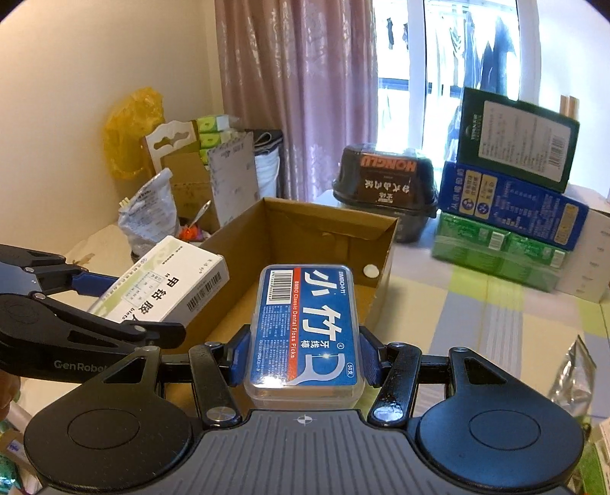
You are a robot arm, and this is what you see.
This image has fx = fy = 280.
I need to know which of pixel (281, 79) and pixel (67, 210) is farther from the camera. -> pixel (281, 79)
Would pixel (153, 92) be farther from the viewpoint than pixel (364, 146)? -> Yes.
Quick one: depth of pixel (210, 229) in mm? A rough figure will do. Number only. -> 1174
